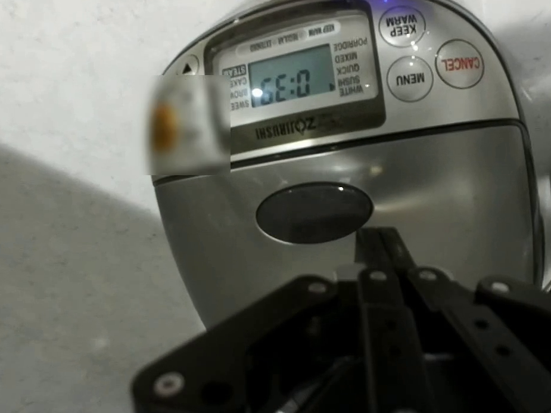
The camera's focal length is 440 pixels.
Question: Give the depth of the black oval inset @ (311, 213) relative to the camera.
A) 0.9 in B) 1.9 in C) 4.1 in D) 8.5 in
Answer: D

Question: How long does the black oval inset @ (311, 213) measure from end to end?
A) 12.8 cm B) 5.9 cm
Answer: B

